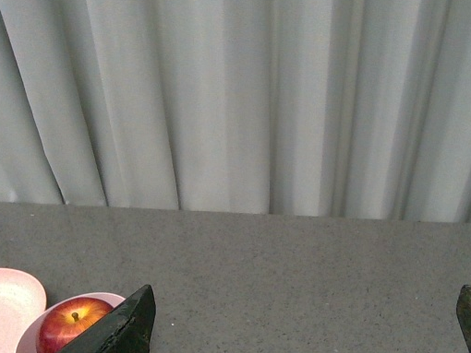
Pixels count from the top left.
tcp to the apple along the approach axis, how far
0.196 metres
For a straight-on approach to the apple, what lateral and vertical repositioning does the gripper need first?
left 0.209 metres, down 0.212 metres
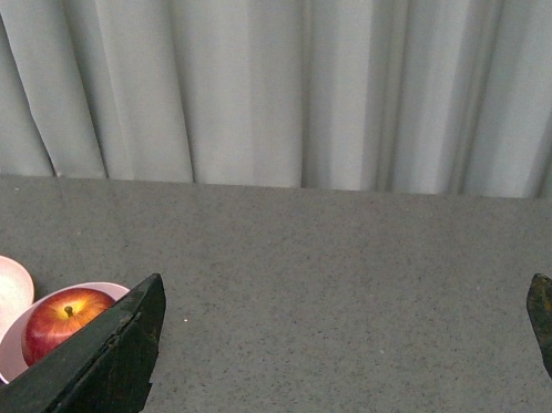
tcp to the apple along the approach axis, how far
0.200 metres
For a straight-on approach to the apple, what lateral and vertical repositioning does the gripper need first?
left 0.209 metres, down 0.213 metres
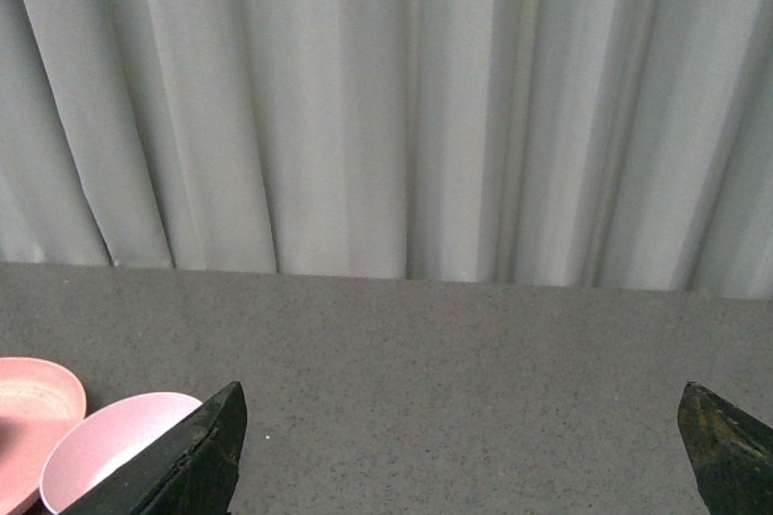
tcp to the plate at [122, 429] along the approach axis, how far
0.234 metres
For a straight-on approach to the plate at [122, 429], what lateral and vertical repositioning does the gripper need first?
left 0.246 metres, down 0.256 metres
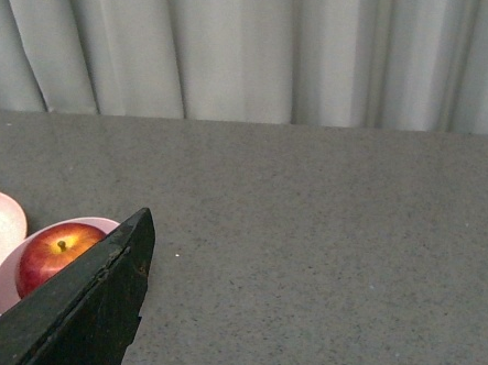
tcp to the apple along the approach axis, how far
0.193 metres
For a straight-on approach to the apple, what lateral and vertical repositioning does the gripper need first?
left 0.215 metres, down 0.216 metres
